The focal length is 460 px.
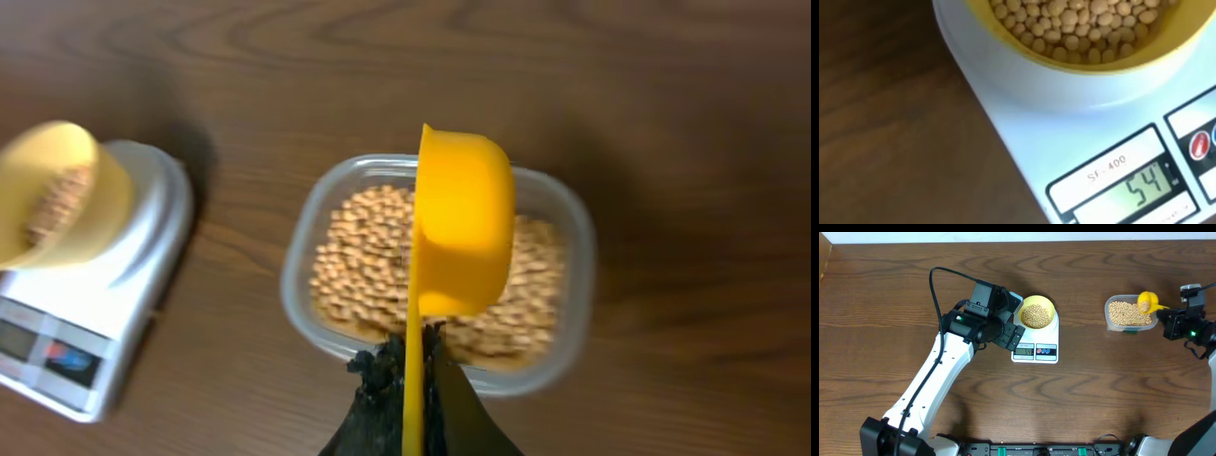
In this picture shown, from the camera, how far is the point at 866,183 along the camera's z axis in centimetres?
26.2

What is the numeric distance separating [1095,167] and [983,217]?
0.230 ft

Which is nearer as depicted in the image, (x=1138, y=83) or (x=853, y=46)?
(x=1138, y=83)

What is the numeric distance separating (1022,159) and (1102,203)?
4.8 centimetres

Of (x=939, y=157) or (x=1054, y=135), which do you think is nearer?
(x=1054, y=135)

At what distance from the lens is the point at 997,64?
208 millimetres

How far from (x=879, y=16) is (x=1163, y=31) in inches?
6.20

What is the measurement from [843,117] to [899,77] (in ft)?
0.123

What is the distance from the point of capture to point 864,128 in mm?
265

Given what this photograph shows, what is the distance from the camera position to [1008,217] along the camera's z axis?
0.258m

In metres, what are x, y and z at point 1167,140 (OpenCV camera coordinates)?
(0.079, 0.015, 0.239)

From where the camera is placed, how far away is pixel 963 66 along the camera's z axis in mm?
242

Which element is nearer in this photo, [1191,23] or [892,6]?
[1191,23]

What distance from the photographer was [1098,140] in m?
0.237

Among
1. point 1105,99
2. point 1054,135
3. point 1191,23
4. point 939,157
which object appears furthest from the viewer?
point 939,157

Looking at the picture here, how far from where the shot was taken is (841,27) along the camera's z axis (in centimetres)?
27.1

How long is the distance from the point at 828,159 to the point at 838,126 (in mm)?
19

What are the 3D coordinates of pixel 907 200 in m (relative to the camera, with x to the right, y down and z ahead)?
(-0.060, 0.049, 0.260)

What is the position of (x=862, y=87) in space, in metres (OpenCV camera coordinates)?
(-0.086, -0.013, 0.267)

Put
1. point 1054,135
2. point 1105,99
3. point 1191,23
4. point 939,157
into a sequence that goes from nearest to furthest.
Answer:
point 1191,23
point 1105,99
point 1054,135
point 939,157

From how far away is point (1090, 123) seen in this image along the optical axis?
23.8cm

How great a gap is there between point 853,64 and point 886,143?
0.047 meters

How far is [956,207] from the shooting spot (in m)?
0.259
